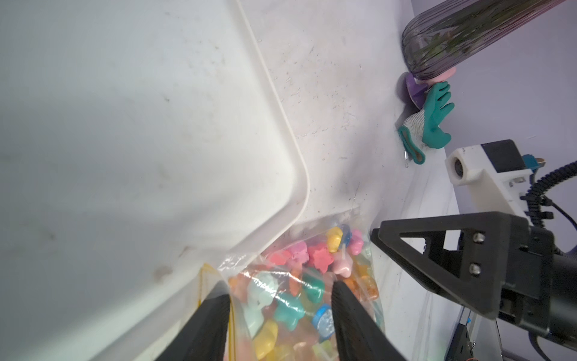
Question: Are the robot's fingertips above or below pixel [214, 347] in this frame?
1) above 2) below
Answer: 1

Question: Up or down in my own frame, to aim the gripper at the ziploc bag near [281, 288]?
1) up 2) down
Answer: 2

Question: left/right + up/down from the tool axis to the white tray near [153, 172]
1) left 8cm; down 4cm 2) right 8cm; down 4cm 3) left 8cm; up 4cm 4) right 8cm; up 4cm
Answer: 3

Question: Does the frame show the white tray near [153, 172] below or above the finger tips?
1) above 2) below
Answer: 1

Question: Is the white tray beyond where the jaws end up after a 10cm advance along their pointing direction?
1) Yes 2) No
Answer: 2

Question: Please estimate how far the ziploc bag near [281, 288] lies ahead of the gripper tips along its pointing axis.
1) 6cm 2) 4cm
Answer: 2

